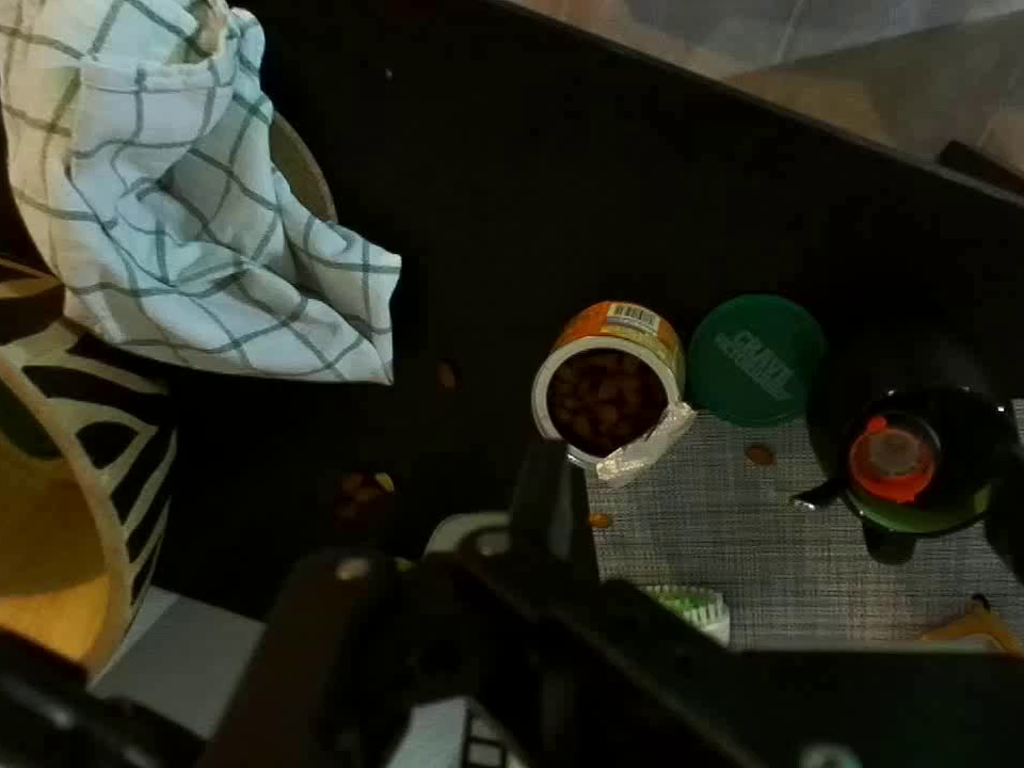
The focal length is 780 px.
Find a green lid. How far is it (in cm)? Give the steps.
Location: (757, 358)
Edge pixels: (732, 425), (773, 294)
Size in pixels = √((773 − 732)² + (425 − 294)²) = 137 px
Actual size ≈ 9.1 cm
Depth = focal length × actual size / size in pixels = 780 × 9.1 / 137 = 51.8 cm
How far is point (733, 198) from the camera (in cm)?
45.3
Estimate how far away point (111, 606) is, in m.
0.450
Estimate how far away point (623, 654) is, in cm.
8.5
